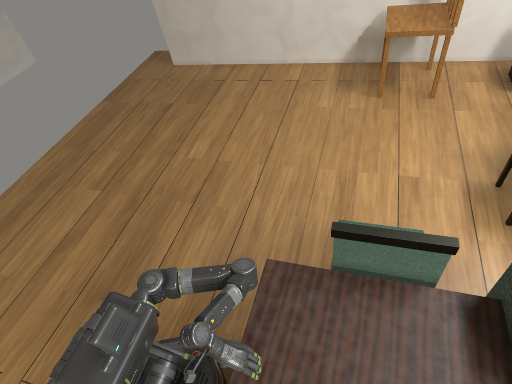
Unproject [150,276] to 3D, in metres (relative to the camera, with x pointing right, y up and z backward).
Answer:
(-0.370, -0.296, -1.136)

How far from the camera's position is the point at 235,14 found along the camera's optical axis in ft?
13.052

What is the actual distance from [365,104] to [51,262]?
3200 mm

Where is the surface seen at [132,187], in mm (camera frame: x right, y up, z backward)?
(-1144, 42, -3003)

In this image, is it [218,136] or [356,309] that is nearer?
[356,309]

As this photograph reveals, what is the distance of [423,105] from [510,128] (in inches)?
29.15

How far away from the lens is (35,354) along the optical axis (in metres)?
2.036

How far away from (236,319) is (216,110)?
2.451 m

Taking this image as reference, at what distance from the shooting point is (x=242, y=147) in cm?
316.7

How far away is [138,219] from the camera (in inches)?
106.66

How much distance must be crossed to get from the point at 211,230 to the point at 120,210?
2.946 ft

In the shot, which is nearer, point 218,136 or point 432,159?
point 432,159

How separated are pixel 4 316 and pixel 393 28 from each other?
12.718 feet

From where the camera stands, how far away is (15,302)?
7.631 feet

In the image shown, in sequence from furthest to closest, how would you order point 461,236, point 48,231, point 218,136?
point 218,136, point 48,231, point 461,236

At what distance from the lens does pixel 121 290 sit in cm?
226.2

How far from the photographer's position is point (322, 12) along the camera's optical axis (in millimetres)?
3686

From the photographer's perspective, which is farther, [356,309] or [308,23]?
[308,23]

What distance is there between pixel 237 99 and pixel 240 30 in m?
1.003

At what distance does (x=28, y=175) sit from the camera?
3.387 m

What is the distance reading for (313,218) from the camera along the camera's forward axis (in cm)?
244.1

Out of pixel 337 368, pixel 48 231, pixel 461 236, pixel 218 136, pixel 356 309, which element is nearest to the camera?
pixel 337 368

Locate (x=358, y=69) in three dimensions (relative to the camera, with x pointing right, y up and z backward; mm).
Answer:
(1222, 1461, -3865)
